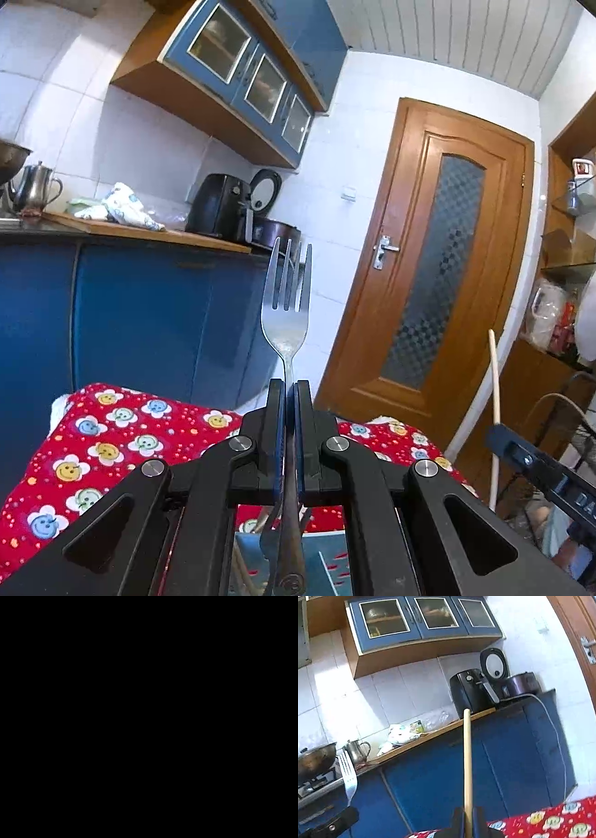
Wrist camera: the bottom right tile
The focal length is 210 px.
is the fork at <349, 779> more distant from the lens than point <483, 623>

no

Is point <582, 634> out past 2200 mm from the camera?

no

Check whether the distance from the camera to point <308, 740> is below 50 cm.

no

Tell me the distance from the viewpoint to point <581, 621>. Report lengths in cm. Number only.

99.3

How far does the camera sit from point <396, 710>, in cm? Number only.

130.1

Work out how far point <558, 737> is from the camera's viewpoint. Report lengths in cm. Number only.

128.7

